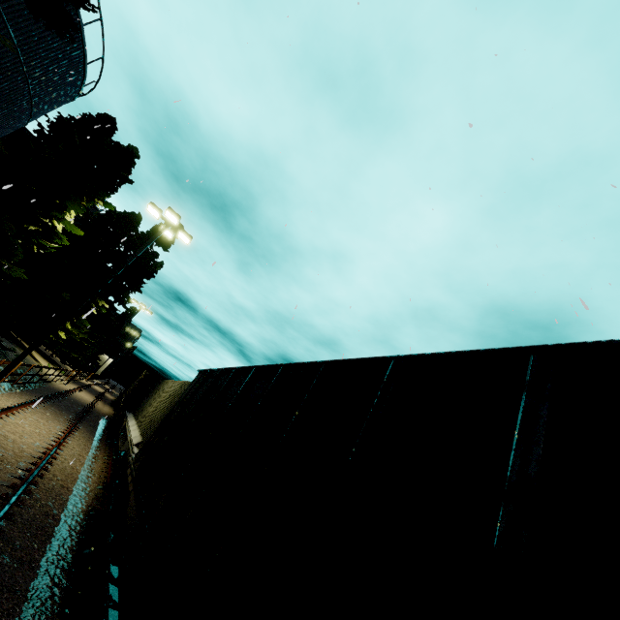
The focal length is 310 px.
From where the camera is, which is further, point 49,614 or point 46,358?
point 46,358

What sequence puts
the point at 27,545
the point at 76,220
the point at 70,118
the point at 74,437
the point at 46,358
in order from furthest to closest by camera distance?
the point at 46,358, the point at 76,220, the point at 70,118, the point at 74,437, the point at 27,545

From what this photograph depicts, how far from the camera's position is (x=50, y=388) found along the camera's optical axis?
2206 cm

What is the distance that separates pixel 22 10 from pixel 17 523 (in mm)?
17065

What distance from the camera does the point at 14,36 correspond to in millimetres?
11844

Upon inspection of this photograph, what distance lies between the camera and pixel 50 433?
1210cm

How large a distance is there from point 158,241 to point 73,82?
18.2 m

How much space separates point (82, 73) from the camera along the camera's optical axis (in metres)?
15.7

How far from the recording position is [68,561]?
5715 millimetres

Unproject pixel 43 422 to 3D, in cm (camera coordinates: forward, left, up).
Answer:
(1283, 1104, -467)

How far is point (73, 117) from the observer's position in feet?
77.0

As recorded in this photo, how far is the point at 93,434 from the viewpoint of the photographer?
16875mm

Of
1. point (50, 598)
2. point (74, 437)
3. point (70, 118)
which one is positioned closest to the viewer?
point (50, 598)

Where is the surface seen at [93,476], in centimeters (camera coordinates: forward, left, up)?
(1069, 746, -573)

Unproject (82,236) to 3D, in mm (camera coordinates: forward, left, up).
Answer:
(19859, 14553, 4686)

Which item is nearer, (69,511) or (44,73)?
(69,511)

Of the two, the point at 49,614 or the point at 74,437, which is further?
the point at 74,437

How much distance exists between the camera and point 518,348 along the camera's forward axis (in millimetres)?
1980

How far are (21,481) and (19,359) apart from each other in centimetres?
638

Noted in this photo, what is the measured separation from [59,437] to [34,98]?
15.4m

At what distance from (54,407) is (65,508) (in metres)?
12.2

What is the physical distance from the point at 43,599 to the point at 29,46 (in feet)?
60.4

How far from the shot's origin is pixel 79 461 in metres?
11.4
